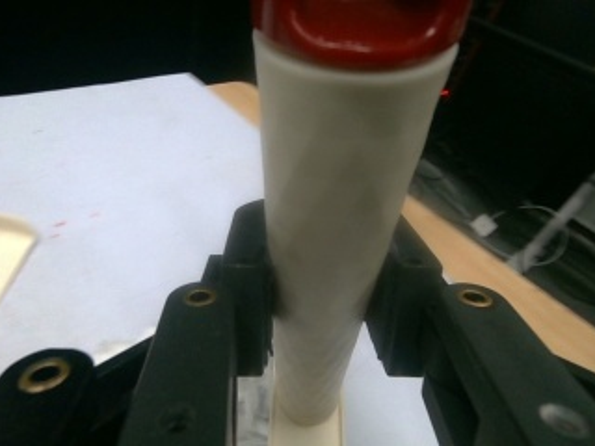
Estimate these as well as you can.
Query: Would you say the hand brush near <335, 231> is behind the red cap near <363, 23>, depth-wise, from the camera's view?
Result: yes
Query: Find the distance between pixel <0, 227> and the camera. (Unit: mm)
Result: In this image, the depth of pixel <0, 227> is roughly 262 millimeters.
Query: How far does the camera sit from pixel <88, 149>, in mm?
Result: Relative to the camera, pixel <88, 149> sits at a depth of 346 millimeters.
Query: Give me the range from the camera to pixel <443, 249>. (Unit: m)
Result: In camera coordinates, pixel <443, 249> has a depth of 0.397 meters.
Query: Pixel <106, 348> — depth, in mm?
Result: The depth of pixel <106, 348> is 221 millimeters.
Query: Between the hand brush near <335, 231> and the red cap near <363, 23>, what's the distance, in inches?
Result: distance from the hand brush near <335, 231> to the red cap near <363, 23> is roughly 1.2 inches
